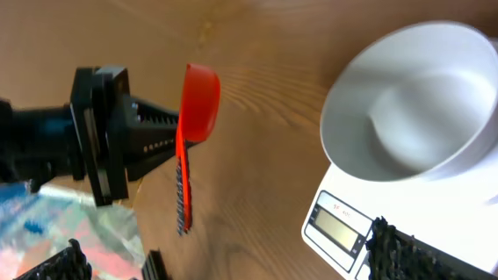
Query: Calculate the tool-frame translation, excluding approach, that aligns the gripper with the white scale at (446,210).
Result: 163 mm right and 48 mm down.
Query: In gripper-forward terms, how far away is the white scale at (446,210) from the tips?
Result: 97 mm.
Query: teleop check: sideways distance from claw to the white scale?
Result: 163 mm right.
